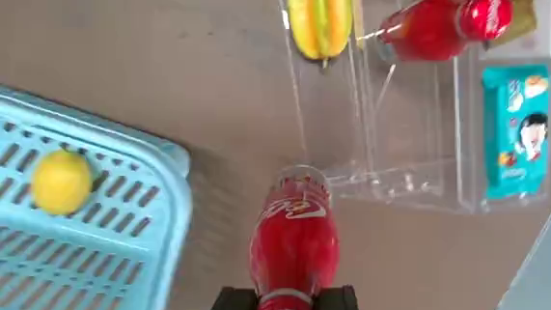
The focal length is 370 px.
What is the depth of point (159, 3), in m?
0.438
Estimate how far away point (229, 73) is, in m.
0.468
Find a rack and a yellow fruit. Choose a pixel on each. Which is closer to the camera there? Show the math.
Rack: pixel (426, 188), depth ≈ 53.3 cm
Yellow fruit: pixel (62, 180), depth ≈ 43.2 cm
Depths: 43.2 < 53.3
Answer: yellow fruit
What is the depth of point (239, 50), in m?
0.461
